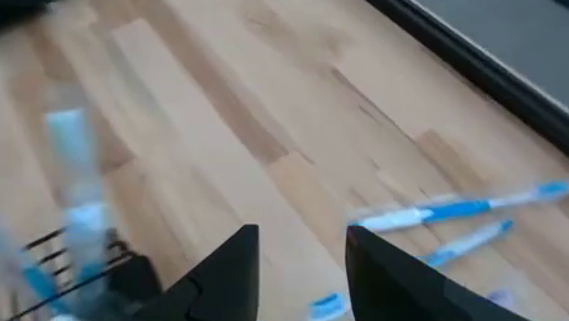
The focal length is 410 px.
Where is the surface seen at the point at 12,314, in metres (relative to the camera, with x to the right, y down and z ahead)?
(-0.221, 0.124, 0.317)

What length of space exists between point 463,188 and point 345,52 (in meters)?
0.191

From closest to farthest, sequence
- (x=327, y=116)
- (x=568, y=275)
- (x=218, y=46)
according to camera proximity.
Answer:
(x=568, y=275) < (x=327, y=116) < (x=218, y=46)

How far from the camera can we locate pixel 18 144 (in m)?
0.405

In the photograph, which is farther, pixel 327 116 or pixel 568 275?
pixel 327 116

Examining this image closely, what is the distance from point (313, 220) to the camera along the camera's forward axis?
353 mm

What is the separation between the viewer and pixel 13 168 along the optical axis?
39.0cm

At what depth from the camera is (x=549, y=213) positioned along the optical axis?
349mm

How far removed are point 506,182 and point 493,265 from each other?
0.261 ft

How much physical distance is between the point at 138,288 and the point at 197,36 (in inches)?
11.70

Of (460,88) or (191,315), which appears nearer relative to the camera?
(191,315)

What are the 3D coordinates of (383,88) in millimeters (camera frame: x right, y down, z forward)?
(100, -74, 427)

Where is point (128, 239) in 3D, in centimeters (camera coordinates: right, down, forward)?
(-13.5, 6.8, 34.8)

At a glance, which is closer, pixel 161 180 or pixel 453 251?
pixel 453 251

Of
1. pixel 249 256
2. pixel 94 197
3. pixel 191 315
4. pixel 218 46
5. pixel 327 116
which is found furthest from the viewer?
pixel 218 46

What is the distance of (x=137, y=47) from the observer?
1.548ft

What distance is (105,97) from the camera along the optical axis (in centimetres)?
43.4

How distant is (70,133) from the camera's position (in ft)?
0.622

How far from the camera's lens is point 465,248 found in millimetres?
333

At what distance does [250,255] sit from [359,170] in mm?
302

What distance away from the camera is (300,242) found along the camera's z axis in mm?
343

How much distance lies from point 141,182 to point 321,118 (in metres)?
0.183

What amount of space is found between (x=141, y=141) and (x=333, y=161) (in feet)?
0.622
